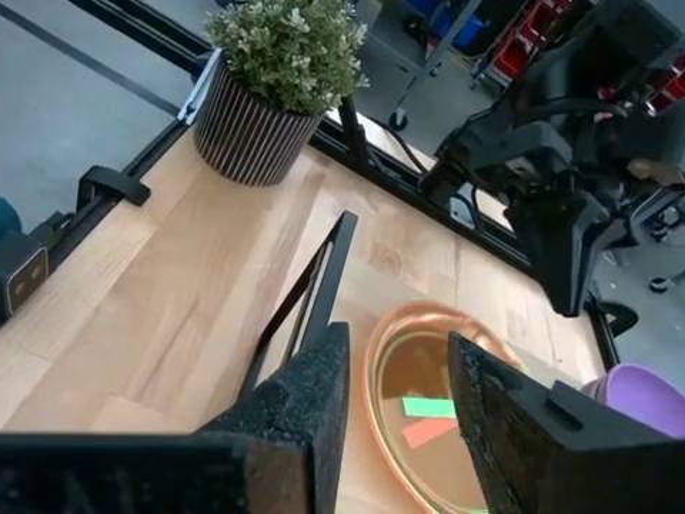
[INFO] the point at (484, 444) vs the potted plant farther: the potted plant
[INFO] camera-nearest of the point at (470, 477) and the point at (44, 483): the point at (44, 483)
